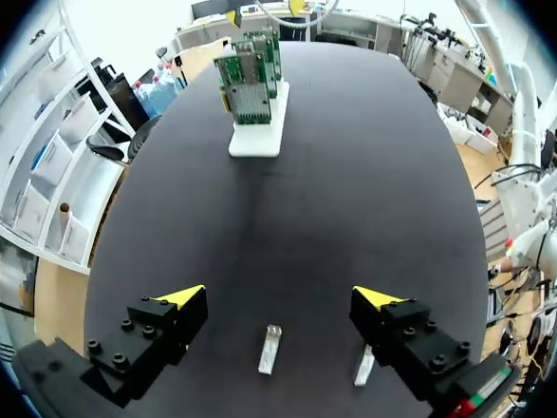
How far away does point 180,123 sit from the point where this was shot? Approximately 14.3 in.
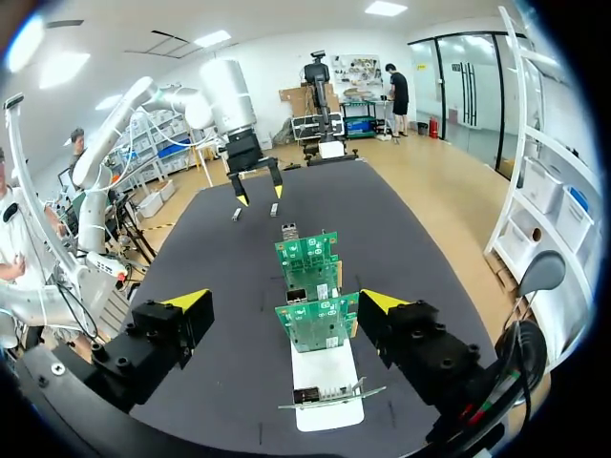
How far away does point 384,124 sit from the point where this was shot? Approximately 128.0 in.
